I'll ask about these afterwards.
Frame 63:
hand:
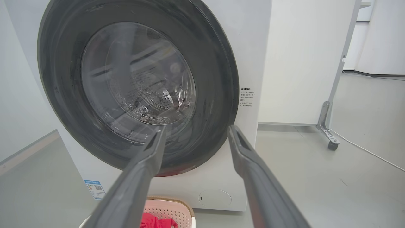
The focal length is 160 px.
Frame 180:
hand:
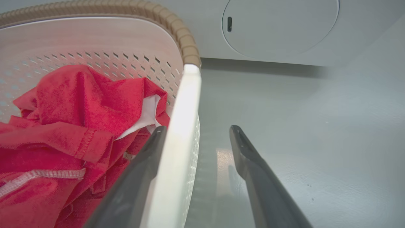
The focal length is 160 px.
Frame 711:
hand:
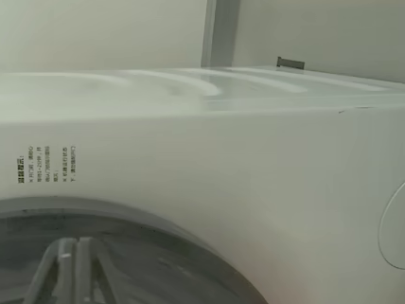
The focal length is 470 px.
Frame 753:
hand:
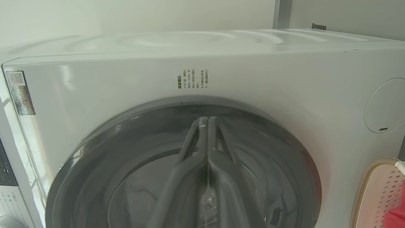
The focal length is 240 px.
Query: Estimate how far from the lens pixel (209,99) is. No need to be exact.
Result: 0.39 m
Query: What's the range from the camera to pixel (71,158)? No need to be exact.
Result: 0.39 m
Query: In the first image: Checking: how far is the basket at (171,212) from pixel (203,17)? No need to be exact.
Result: 0.55 m
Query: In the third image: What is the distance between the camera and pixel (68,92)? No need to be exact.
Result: 0.49 m
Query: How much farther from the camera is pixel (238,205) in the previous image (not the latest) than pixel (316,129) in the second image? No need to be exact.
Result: 0.23 m
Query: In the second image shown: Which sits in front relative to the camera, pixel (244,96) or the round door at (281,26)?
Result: The round door at (281,26)
